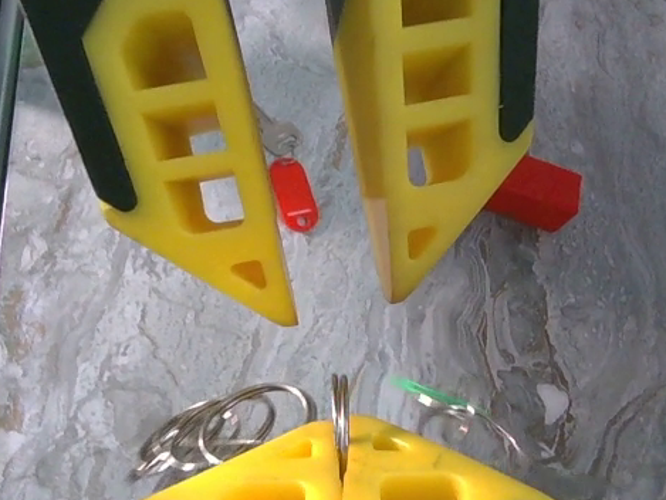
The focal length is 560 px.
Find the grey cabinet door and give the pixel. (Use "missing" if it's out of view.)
missing
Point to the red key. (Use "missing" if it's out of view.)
(291,198)
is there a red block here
Yes.
